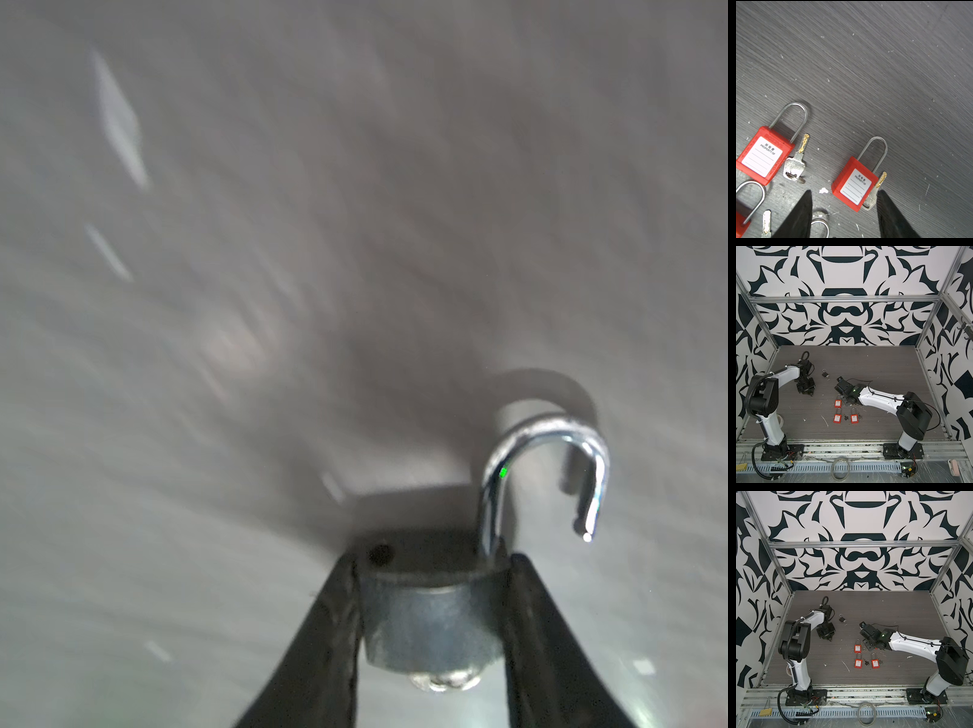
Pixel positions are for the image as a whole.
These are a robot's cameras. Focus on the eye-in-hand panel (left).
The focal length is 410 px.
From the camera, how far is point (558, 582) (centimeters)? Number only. 10.0
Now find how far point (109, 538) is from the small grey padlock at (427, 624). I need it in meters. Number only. 0.070
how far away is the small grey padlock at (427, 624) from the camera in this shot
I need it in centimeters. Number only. 8.2
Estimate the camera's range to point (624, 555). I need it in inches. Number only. 3.7
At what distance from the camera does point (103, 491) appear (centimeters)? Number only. 9.2
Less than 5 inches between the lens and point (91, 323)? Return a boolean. true
